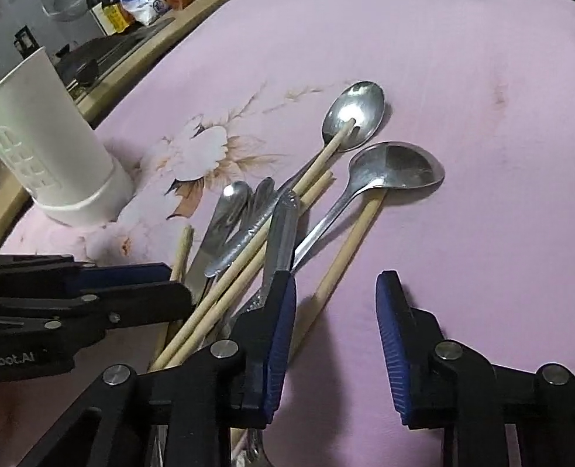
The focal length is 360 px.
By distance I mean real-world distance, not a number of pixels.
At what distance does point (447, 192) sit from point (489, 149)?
3.3 centimetres

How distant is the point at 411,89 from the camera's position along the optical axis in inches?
7.75

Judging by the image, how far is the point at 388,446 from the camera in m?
0.099

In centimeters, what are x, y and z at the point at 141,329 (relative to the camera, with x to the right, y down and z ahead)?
(-7.9, 5.3, 17.9)

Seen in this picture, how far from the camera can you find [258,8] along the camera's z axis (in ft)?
1.258

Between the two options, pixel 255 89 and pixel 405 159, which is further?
pixel 255 89

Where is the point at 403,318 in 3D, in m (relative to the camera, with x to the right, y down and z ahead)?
(0.032, 0.024, 0.095)

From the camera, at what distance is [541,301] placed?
10.1 centimetres

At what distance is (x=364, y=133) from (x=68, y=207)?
0.230 m

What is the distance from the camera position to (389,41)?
0.787ft

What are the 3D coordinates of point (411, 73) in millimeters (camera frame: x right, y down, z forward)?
(79, -103, 207)

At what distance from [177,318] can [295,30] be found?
279mm

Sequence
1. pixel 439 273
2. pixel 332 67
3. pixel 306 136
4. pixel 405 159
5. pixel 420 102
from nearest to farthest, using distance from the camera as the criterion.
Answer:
pixel 439 273, pixel 405 159, pixel 420 102, pixel 306 136, pixel 332 67

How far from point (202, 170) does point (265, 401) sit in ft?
0.612

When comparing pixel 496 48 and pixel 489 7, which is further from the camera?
pixel 489 7

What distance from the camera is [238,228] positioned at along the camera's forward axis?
193 mm

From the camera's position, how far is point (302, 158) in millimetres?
205

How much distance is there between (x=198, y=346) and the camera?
151 mm

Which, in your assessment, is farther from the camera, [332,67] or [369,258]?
[332,67]

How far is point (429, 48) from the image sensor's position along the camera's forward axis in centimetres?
21.6

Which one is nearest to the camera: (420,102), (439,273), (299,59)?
(439,273)

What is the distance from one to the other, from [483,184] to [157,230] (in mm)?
186

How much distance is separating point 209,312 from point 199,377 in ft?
0.280
